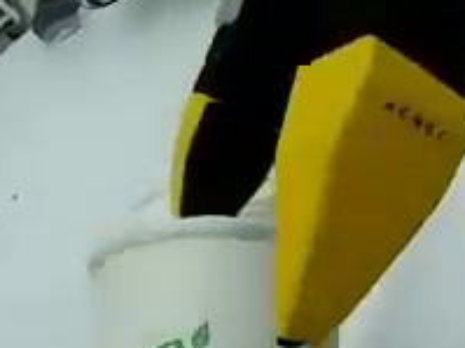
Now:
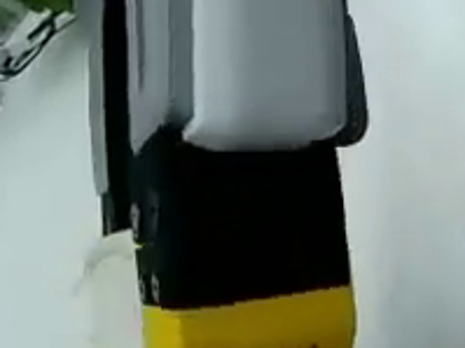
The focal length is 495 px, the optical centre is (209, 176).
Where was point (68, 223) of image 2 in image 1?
[121, 163]
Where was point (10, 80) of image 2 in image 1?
[95, 10]
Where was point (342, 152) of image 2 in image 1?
hidden
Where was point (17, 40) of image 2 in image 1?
out of view
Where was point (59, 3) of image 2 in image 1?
out of view
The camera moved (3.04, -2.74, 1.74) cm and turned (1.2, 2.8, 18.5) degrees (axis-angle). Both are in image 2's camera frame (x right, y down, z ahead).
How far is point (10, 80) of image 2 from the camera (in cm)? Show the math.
Same point in image 1: (95, 10)
Lens distortion: too large to triangulate
Depth ≈ 104.2 cm
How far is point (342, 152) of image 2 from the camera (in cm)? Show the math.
Same point in image 1: hidden, so can't triangulate
Depth ≈ 35.6 cm
